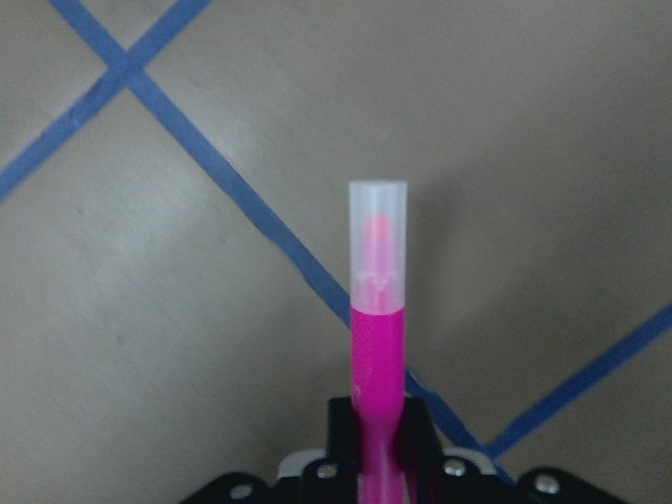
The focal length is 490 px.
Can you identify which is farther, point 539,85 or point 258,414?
point 258,414

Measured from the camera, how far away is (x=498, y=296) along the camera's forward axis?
0.22m

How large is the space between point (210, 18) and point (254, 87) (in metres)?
0.03

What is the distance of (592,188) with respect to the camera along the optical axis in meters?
0.21

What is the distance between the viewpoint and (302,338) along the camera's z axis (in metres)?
0.23

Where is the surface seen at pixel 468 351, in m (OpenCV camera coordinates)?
(0.057, 0.047, 0.227)

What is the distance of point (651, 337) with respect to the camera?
22.4 cm

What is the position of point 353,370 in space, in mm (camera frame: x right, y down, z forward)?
(3, 35, 145)

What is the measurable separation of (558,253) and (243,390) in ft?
0.51

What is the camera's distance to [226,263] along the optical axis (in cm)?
21.8

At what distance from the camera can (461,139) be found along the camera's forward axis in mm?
209

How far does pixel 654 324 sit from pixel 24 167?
0.29 metres

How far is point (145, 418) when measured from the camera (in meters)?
0.23

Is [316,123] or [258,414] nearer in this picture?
[316,123]

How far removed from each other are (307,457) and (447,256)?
0.403 feet

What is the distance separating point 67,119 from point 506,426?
0.24 m

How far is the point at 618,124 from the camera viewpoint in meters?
0.21

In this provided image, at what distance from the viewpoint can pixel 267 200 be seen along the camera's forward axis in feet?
0.70

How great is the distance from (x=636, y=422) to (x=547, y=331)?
0.07 metres

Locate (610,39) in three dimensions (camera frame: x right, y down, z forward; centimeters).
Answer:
(11.0, -8.7, 20.2)
